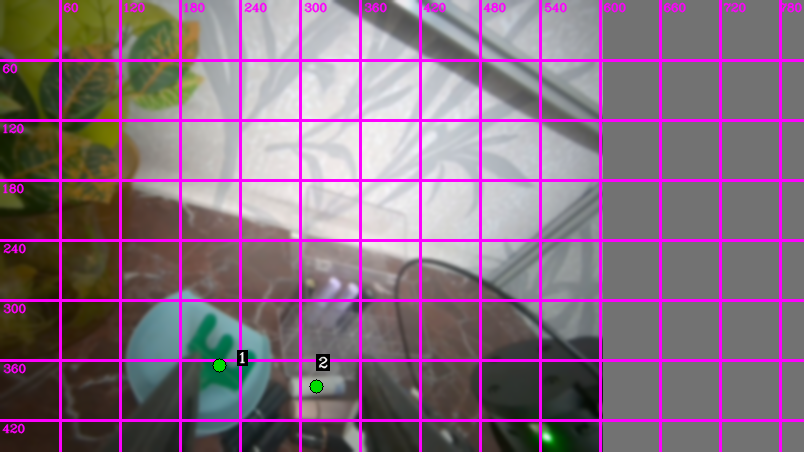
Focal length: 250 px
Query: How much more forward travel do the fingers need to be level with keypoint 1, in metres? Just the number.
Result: 0.116
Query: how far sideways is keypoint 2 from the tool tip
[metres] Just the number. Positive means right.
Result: +0.045
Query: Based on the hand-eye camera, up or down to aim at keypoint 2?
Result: down
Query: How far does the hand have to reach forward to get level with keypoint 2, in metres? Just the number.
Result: 0.119
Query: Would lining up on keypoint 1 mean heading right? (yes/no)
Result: no
